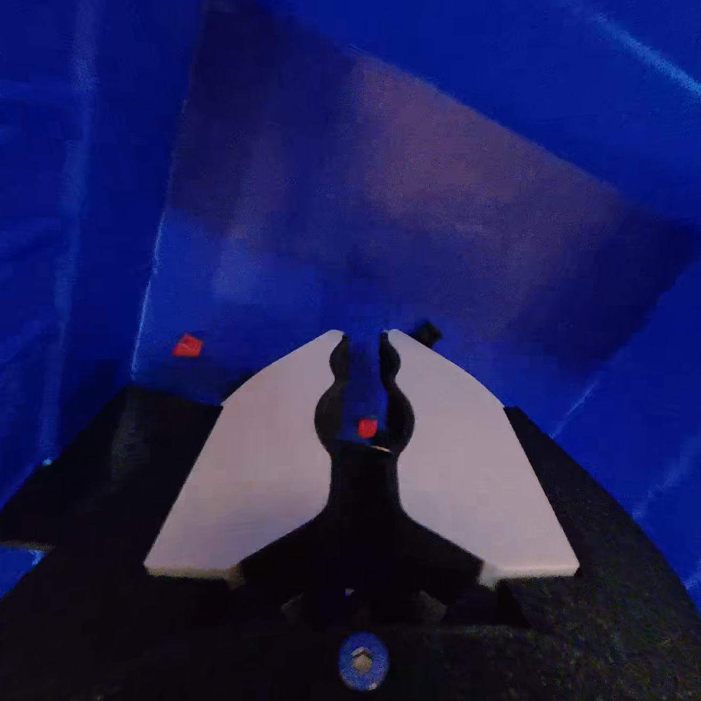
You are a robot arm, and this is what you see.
The photo places the spot at x=316, y=29 at a depth of 0.120 meters.
Looking at the spot at x=607, y=55 and the spot at x=464, y=284, the camera sits closer to the spot at x=607, y=55.
The spot at x=670, y=521 is at a depth of 0.141 meters.
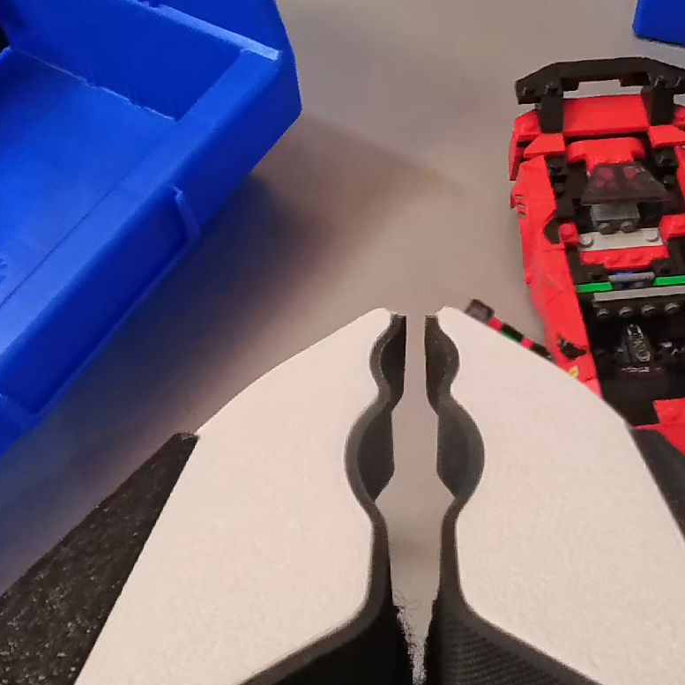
The photo places the spot at x=104, y=543 at a depth of 0.083 meters.
Looking at the spot at x=552, y=338 and the spot at x=598, y=425, the camera sits closer to the spot at x=598, y=425.
The spot at x=43, y=77 is at a depth of 0.320 meters.
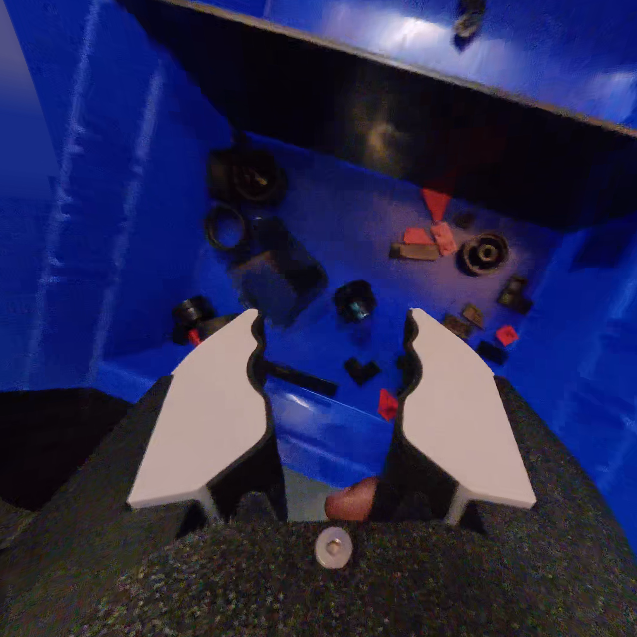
The photo places the spot at x=627, y=252 at a depth of 0.107 meters.
Looking at the spot at x=542, y=382 and the spot at x=209, y=493, the camera sits closer to the spot at x=209, y=493.
The spot at x=253, y=598 is at a depth of 0.043 meters.
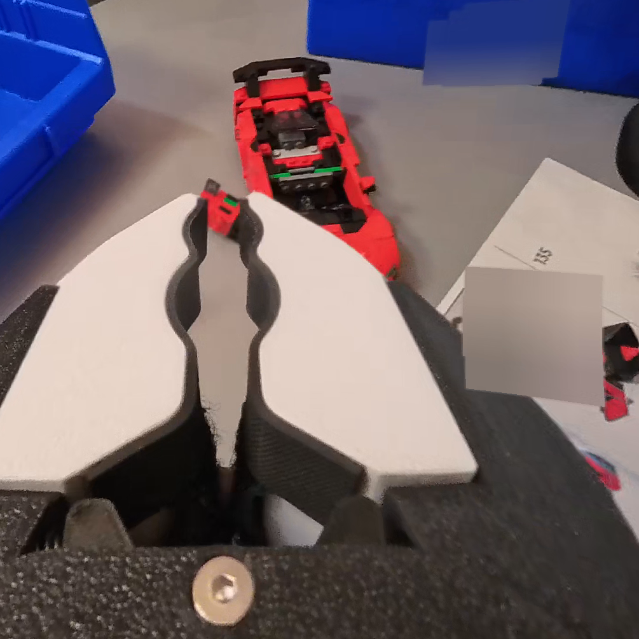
The photo places the spot at x=427, y=137 at a depth of 0.357 meters.
Looking at the spot at x=133, y=112 and the spot at x=31, y=49, the camera sits closer to the spot at x=31, y=49.
The spot at x=346, y=432 is at a depth of 0.074 meters.
